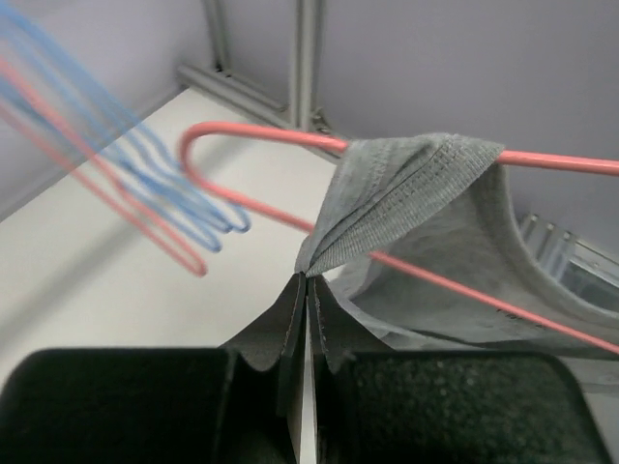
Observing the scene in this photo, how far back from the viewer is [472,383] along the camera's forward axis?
33 mm

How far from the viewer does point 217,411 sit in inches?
1.23

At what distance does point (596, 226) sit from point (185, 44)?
837 millimetres

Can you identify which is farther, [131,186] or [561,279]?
[131,186]

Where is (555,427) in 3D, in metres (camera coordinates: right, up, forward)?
(0.020, -0.015, 0.030)

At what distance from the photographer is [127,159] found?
71.2 cm

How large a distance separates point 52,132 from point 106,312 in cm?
33.9

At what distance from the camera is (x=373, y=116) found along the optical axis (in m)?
0.708

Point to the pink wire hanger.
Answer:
(251, 130)

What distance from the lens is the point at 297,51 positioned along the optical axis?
0.575m

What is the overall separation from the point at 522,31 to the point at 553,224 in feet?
1.124

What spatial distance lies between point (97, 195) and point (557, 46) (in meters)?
0.720

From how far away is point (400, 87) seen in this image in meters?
0.627

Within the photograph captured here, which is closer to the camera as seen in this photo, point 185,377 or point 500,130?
point 185,377

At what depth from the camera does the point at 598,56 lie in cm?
43.5

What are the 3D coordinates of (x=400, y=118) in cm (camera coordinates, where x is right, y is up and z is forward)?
(15.9, 21.3, 67.4)

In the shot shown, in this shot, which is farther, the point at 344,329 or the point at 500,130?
the point at 500,130

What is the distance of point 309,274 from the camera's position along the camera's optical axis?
0.142 metres
